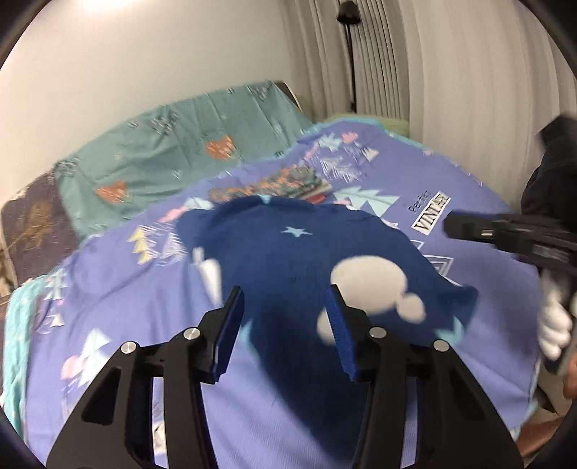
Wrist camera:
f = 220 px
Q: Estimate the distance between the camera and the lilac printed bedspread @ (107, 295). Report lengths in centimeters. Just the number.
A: 35.8
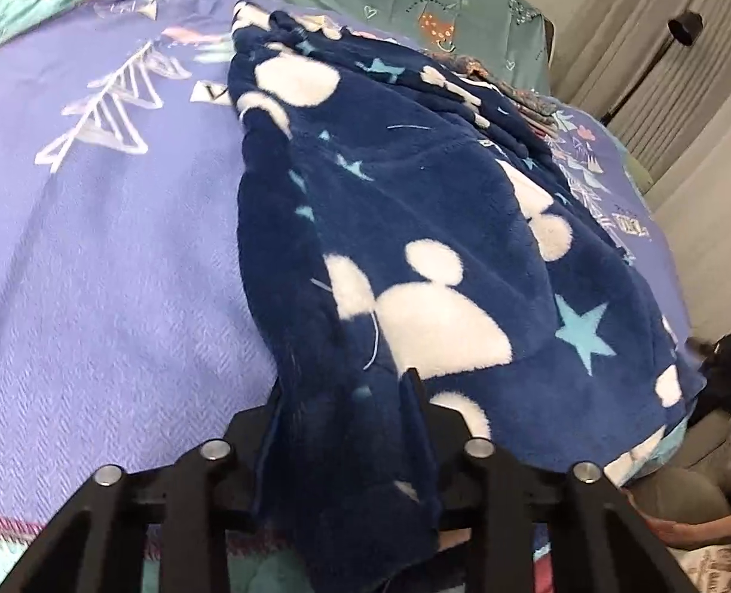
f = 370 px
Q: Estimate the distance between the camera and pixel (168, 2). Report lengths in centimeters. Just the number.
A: 43.2
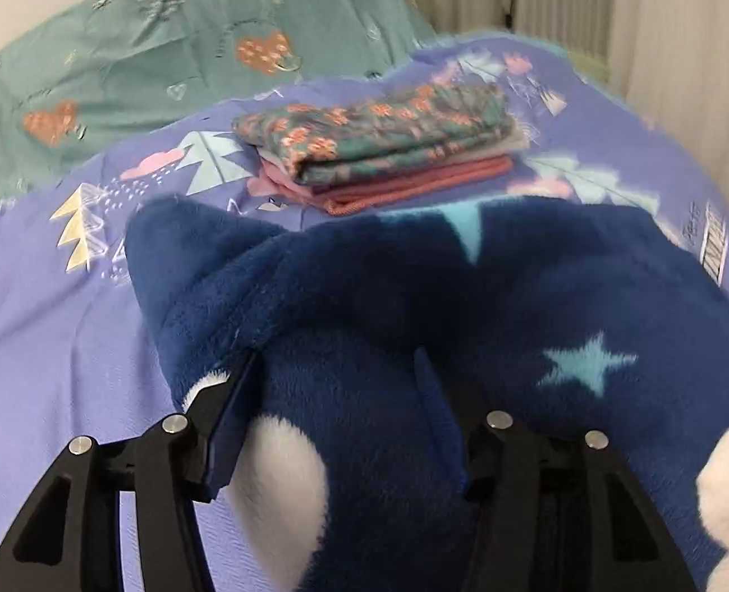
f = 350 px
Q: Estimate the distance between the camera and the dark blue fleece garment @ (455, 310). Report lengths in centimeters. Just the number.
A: 11.2
